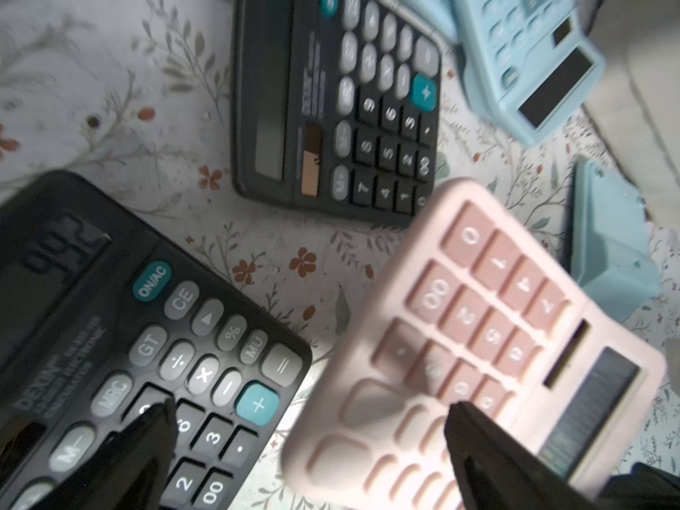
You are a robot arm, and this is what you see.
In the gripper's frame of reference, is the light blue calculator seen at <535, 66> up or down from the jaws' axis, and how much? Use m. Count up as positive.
0.109

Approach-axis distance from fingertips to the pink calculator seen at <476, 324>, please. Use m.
0.022

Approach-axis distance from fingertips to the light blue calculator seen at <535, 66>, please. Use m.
0.180

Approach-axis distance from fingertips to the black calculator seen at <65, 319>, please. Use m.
0.020

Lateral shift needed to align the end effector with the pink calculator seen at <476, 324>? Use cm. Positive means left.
-6.3

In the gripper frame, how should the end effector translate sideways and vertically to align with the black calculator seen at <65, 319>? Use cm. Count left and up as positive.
[8.8, 2.1]

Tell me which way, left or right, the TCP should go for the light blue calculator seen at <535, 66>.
right

